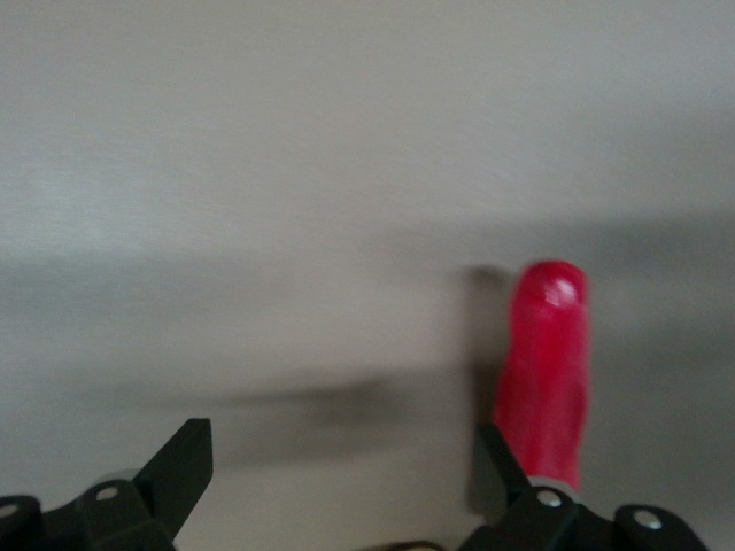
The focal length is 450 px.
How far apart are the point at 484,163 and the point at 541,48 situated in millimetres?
59

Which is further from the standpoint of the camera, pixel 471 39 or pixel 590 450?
pixel 590 450

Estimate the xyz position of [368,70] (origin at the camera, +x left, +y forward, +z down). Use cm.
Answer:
(0.1, 20.1, -9.5)

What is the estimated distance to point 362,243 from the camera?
0.210 meters

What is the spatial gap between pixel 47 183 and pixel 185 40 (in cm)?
8.9

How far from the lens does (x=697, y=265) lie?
0.223m

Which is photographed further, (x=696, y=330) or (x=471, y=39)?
(x=696, y=330)

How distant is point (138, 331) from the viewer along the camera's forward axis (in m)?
0.208

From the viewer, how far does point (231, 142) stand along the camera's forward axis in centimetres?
20.1

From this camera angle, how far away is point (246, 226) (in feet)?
0.676

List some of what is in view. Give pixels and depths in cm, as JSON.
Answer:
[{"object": "red chili pepper", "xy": [549, 367], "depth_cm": 18.3}]

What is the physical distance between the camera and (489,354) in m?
0.221

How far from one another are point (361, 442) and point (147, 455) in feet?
0.343

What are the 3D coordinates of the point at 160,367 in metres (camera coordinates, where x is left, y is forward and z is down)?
(0.100, 0.211, 0.042)

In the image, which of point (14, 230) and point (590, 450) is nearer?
point (14, 230)

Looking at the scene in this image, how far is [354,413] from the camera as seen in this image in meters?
0.220

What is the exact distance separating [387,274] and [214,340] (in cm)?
8.8

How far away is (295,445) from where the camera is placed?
0.220 metres
